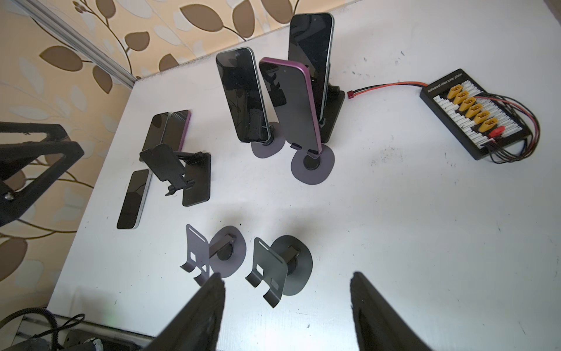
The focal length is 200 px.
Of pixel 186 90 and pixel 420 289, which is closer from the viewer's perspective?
pixel 420 289

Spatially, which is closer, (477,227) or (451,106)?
(477,227)

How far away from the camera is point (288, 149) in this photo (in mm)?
419

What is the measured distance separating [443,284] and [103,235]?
74.7 cm

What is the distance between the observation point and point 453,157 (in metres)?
0.306

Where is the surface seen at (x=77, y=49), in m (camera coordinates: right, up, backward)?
(-0.662, 0.362, -0.626)

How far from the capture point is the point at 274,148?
16.98 inches

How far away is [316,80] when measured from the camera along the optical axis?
314 mm

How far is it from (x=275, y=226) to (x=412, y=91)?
348 millimetres

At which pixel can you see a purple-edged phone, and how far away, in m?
(291, 103), 0.256 m

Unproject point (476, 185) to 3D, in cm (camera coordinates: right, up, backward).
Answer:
(27.7, -1.9, -28.4)

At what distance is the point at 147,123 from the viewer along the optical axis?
642 mm

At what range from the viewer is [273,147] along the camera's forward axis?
1.420 ft

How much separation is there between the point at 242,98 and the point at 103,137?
64.8 centimetres

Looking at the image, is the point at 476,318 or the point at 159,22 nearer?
the point at 476,318

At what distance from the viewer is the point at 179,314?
0.069 meters

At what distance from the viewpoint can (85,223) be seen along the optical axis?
1.875 ft

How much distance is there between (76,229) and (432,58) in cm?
102.1
